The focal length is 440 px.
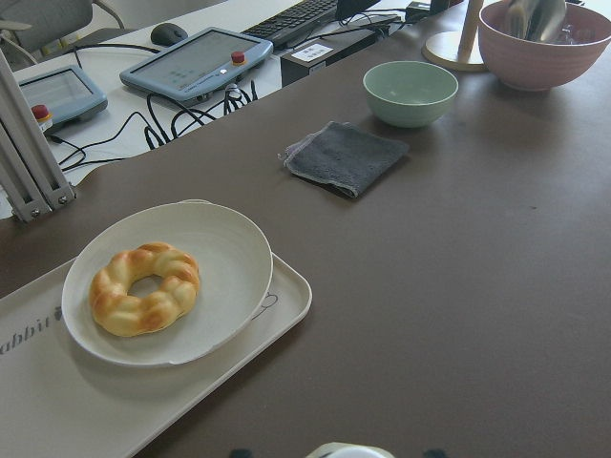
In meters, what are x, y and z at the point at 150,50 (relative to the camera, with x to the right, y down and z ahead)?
(-0.390, -0.455, 1.112)

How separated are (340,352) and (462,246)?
7.39 inches

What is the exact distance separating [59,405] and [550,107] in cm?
73.9

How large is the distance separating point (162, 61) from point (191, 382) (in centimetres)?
84.3

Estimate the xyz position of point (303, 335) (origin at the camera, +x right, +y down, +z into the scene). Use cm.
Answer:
(-0.3, 9.6, 41.0)

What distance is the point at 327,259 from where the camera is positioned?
0.475 metres

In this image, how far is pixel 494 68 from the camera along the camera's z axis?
27.93 inches

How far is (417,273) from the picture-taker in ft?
1.501

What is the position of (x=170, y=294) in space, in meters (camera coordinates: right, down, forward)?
(-0.125, 0.058, 0.411)

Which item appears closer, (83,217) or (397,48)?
(83,217)

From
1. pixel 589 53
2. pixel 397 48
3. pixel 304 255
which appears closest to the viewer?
pixel 304 255

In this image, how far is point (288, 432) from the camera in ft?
1.144

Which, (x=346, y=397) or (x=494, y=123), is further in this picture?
(x=494, y=123)

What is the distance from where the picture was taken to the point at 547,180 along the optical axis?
21.92 inches

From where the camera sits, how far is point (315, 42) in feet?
3.155

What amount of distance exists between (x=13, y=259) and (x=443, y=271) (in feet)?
1.518

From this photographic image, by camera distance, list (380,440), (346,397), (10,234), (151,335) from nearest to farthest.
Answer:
(380,440) < (346,397) < (151,335) < (10,234)

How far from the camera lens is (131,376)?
0.384m

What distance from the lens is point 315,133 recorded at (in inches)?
25.60

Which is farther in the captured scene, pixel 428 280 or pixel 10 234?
pixel 10 234

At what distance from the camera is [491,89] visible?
2.384 ft

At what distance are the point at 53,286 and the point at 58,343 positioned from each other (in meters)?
0.072
